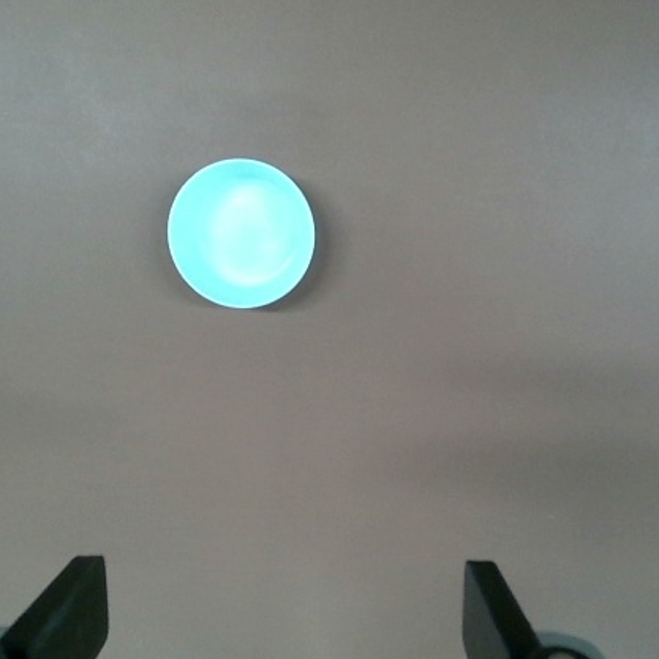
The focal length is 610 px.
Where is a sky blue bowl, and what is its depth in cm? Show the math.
Position in the image: (241, 218)
Endpoints: (241, 158), (241, 307)
Apparent size = 307 - 158 = 149 px
Actual size ≈ 12.2 cm
Distance = focal length * actual size / apparent size = 610 * 12.2 / 149 = 49.9 cm
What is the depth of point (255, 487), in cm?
58.9
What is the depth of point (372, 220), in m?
0.536
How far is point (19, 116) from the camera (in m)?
0.522
